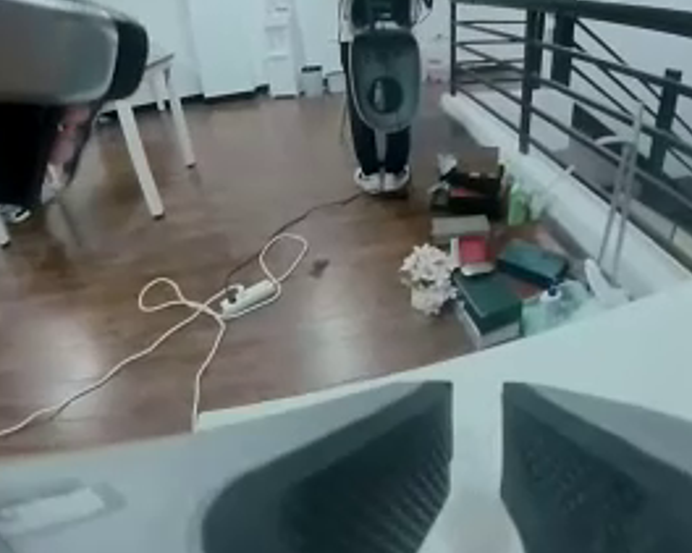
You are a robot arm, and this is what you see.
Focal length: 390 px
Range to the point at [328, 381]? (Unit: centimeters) Approximately 125.3 cm
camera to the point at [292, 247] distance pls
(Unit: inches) Approximately 72.6 in
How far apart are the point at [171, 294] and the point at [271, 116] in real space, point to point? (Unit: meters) Approximately 2.389 m
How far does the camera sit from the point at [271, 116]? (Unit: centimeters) Approximately 355.2 cm
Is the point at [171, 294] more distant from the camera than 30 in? Yes
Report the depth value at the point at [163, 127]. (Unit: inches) Approximately 145.8 in
